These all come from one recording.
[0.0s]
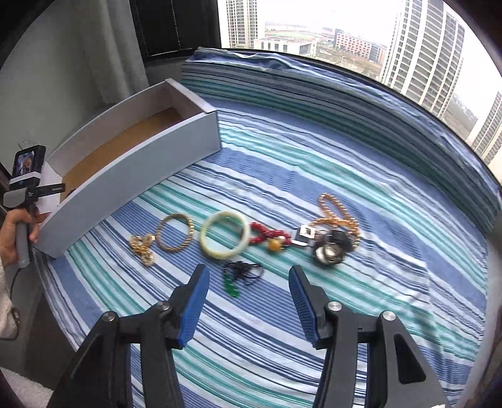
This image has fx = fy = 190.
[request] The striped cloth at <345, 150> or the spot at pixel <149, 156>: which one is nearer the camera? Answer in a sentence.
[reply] Between the striped cloth at <345, 150> and the spot at pixel <149, 156>, the one that comes first in depth is the spot at pixel <149, 156>.
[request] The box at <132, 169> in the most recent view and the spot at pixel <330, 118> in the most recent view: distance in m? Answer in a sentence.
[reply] The box at <132, 169> in the most recent view and the spot at pixel <330, 118> in the most recent view sit about 0.471 m from each other.
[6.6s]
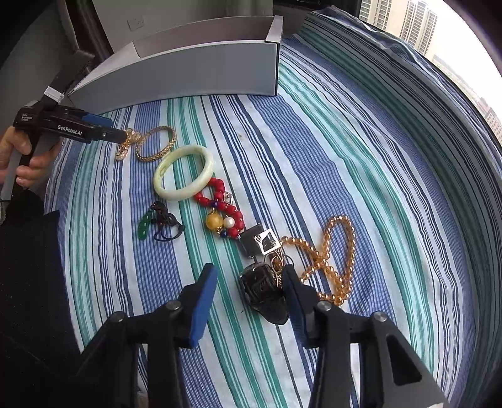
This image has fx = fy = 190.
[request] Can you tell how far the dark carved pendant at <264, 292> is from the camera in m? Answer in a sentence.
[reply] The dark carved pendant at <264, 292> lies at roughly 0.108 m from the camera.
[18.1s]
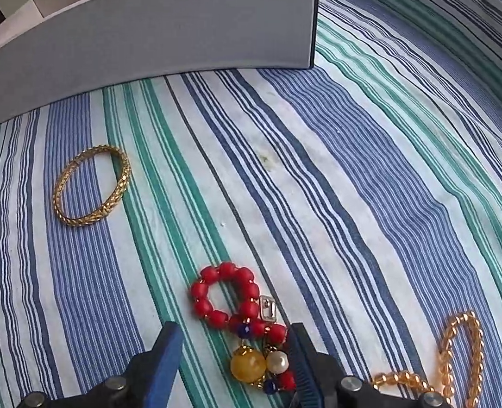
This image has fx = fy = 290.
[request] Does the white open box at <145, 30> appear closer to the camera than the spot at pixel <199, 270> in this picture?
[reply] No.
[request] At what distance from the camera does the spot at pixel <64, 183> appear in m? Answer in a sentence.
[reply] The z-distance from the camera to the spot at pixel <64, 183> is 0.188 m.
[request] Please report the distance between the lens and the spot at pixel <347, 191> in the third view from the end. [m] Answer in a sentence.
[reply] The distance between the camera and the spot at pixel <347, 191> in the third view from the end comes out to 0.330 m.
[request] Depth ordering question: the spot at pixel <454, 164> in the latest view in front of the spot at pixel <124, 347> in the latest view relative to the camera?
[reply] No.
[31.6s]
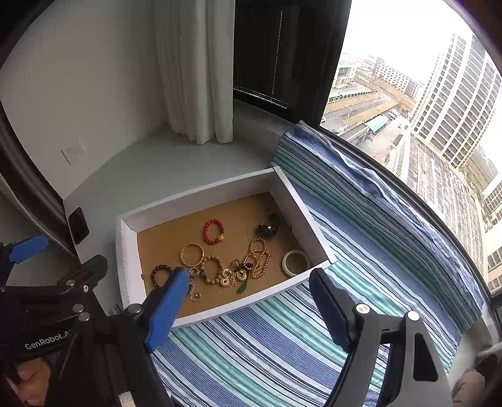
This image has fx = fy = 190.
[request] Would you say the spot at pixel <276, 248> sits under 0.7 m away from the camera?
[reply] Yes.
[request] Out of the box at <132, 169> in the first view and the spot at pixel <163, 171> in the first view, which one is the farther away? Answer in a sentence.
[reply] Between the box at <132, 169> in the first view and the spot at pixel <163, 171> in the first view, the more distant from the lens is the spot at pixel <163, 171> in the first view.
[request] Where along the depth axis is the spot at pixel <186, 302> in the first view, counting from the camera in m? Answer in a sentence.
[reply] The spot at pixel <186, 302> in the first view is at a depth of 0.077 m.
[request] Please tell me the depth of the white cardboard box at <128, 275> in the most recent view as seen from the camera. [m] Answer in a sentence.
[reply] From the lens, the white cardboard box at <128, 275> in the most recent view is about 0.368 m away.
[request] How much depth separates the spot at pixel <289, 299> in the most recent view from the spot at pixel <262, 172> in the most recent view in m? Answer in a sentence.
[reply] Behind the spot at pixel <289, 299> in the most recent view, at a greater camera distance, sits the spot at pixel <262, 172> in the most recent view, by 0.081 m.
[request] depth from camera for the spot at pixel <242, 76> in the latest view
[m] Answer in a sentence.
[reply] Judging by eye, the spot at pixel <242, 76> in the latest view is 0.677 m from the camera.
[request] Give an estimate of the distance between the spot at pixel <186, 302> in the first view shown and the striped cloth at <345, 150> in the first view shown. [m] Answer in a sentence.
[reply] The spot at pixel <186, 302> in the first view shown and the striped cloth at <345, 150> in the first view shown sit about 0.439 m from each other.
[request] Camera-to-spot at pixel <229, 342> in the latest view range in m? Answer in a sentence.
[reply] The range from the camera to the spot at pixel <229, 342> in the latest view is 0.379 m.
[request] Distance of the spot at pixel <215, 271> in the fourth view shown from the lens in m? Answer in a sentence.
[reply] The distance between the lens and the spot at pixel <215, 271> in the fourth view shown is 0.467 m.
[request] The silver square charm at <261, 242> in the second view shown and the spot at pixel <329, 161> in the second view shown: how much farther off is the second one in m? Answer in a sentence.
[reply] With the silver square charm at <261, 242> in the second view shown set to zero depth, the spot at pixel <329, 161> in the second view shown sits at 0.038 m.
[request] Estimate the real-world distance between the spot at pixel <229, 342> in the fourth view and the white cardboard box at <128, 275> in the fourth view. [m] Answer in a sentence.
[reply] Measured in 3D, the distance from the spot at pixel <229, 342> in the fourth view to the white cardboard box at <128, 275> in the fourth view is 0.285 m.
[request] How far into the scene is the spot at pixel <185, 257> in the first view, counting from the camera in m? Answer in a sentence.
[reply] The distance from the camera to the spot at pixel <185, 257> in the first view is 0.276 m.
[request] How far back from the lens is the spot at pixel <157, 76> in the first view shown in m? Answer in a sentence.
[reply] Looking through the camera, the spot at pixel <157, 76> in the first view shown is about 0.572 m away.
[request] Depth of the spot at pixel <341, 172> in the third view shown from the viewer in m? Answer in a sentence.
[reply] Along the camera's viewing axis, the spot at pixel <341, 172> in the third view shown is 0.174 m out.
